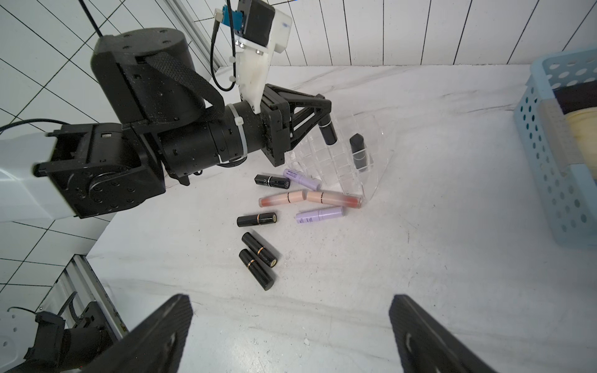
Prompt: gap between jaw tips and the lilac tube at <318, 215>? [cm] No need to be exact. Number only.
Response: 26

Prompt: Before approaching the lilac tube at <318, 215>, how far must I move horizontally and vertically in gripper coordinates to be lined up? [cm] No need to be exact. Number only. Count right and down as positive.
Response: [5, 11]

